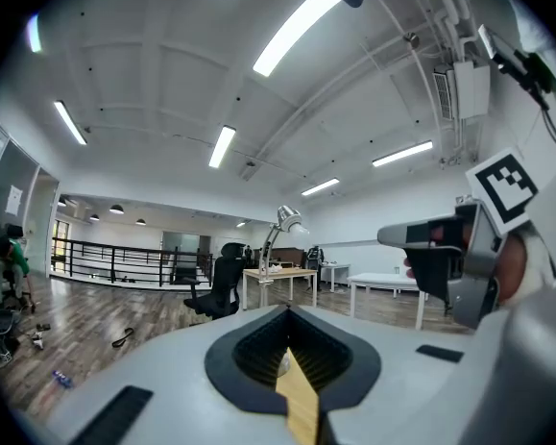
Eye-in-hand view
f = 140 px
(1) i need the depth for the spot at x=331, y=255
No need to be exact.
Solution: It's about 4.9 m away.
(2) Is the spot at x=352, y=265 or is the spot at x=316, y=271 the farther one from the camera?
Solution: The spot at x=352, y=265 sits farther back.
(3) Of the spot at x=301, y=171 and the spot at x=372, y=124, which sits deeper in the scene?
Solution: The spot at x=301, y=171 lies farther out.
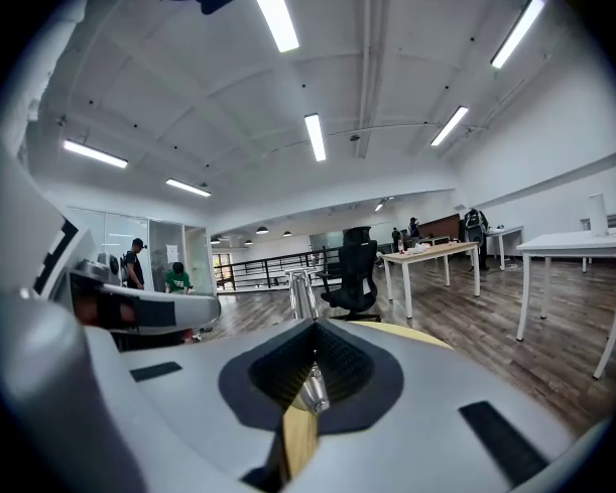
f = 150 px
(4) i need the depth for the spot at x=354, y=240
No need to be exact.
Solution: It's about 1.4 m away.
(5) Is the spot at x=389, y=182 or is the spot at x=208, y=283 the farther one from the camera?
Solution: The spot at x=208, y=283 sits farther back.
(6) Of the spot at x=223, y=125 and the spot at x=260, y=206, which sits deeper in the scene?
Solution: The spot at x=260, y=206 lies farther out.
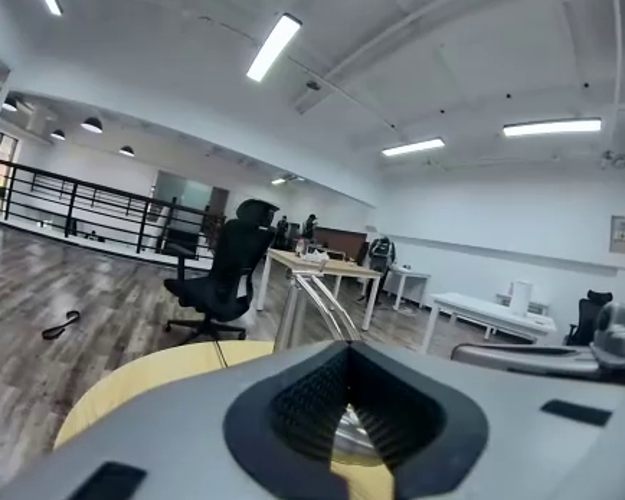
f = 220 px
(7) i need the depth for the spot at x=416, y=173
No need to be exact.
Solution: It's about 4.7 m away.
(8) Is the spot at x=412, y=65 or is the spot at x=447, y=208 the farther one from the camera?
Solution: The spot at x=447, y=208 sits farther back.
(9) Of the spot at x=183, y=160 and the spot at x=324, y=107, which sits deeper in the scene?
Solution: The spot at x=183, y=160 lies farther out.
